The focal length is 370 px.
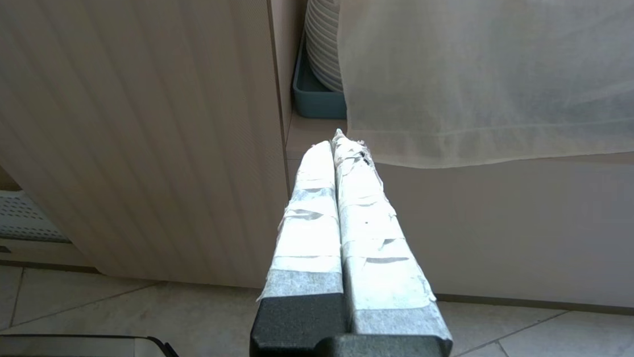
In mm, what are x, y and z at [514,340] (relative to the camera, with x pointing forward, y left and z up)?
(681, -362, -296)

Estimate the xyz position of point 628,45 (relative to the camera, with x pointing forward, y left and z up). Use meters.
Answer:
(0.378, -0.319, 0.137)

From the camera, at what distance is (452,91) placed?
1.309 ft

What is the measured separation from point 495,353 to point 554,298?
0.147 metres

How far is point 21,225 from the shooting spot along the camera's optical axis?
673mm

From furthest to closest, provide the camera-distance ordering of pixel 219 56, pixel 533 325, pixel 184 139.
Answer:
pixel 533 325, pixel 184 139, pixel 219 56

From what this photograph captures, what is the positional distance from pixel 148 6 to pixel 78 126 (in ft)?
0.657

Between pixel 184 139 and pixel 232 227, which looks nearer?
pixel 184 139

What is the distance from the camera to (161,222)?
56.2 cm

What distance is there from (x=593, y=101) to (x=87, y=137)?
598 mm

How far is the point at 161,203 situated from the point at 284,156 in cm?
21.7

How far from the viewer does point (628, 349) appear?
0.669 metres

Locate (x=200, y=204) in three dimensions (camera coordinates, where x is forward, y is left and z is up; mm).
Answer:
(517, 168, -37)

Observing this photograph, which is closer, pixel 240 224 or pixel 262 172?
pixel 262 172

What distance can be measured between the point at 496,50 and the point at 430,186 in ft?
0.575

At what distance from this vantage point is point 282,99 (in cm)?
38.6

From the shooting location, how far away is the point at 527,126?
435mm

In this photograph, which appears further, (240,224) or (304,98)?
(240,224)

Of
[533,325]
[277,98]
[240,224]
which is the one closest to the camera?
[277,98]

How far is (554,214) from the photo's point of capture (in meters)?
0.495

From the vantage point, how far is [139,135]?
0.424 m

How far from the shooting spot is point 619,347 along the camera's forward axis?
671 millimetres

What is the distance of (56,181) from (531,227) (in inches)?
26.71
